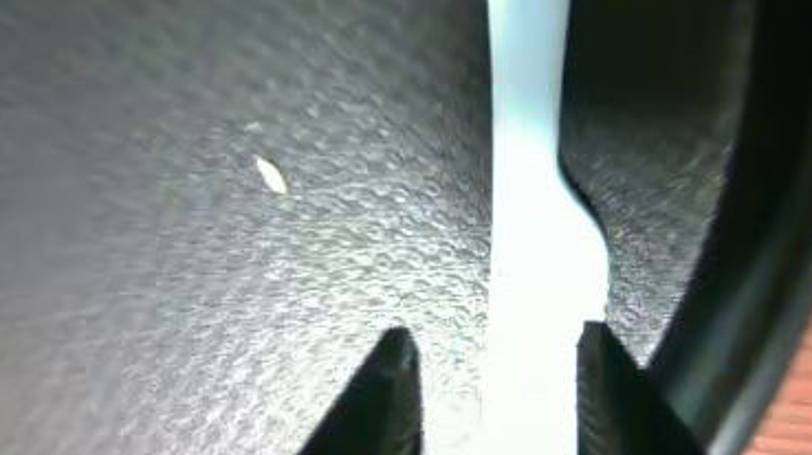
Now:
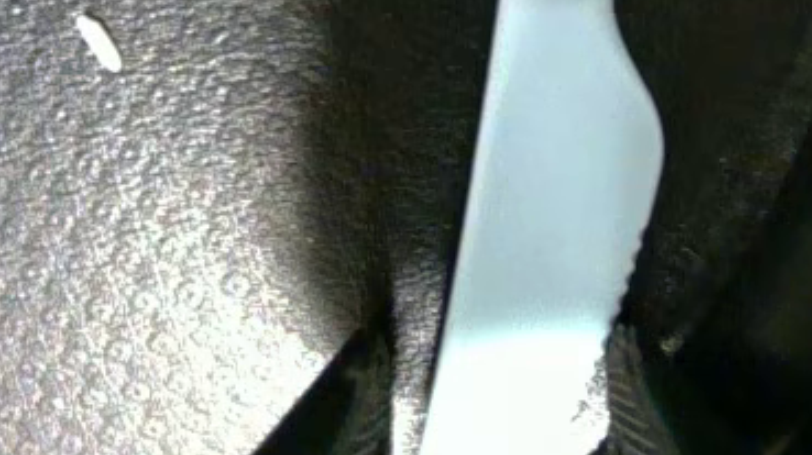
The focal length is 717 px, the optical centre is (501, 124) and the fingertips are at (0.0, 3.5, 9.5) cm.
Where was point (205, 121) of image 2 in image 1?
[327, 225]
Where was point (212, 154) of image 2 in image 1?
[329, 248]
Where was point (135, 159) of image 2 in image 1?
[280, 248]
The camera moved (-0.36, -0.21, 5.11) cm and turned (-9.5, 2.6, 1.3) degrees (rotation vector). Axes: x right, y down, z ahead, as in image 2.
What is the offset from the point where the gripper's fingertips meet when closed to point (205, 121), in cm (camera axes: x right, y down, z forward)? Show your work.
In image 1: (327, 225)
Lens distortion: small
Without the rotation = (327, 225) rotated by (9.5, -2.6, -1.3) degrees = (295, 110)
Parallax in x = 295 − 205 = 90 px
Pixels from centre = 295 − 501 = -206 px
Depth = (focal length × move right − pixels from centre × move ahead) ÷ parallax = (717 × (-0.36) − (-206) × 5.11) ÷ 90 = (-258.12 − (-1052.66)) ÷ 90 = 794.54 ÷ 90 = 8.8 cm
Right of the camera = (x − centre x) × depth ÷ focal length = (205 − 501) × 8.8 ÷ 717 = -3.6 cm
Down from the camera = (y − centre y) × depth ÷ focal length = (121 − 124) × 8.8 ÷ 717 = 0.0 cm
Offset = (right, down, depth) − fingertips = (-3.6, 0.0, 8.8) − (0.0, 3.5, 9.5) = (-3.6, -3.5, -0.7) cm
Is that point where the fingertips would close? no
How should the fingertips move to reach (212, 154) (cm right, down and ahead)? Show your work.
In image 1: (329, 248)
Lens distortion: small
Without the rotation = (329, 248) rotated by (9.5, -2.6, -1.3) degrees = (299, 133)
Parallax in x = 299 − 212 = 87 px
Pixels from centre = 299 − 501 = -202 px
Depth = (focal length × move right − pixels from centre × move ahead) ÷ parallax = (717 × (-0.36) − (-202) × 5.11) ÷ 87 = (-258.12 − (-1032.22)) ÷ 87 = 774.1 ÷ 87 = 8.9 cm
Right of the camera = (x − centre x) × depth ÷ focal length = (212 − 501) × 8.9 ÷ 717 = -3.6 cm
Down from the camera = (y − centre y) × depth ÷ focal length = (154 − 124) × 8.9 ÷ 717 = 0.4 cm
Offset = (right, down, depth) − fingertips = (-3.6, 0.4, 8.9) − (0.0, 3.5, 9.5) = (-3.6, -3.1, -0.6) cm
Is that point where the fingertips would close? no
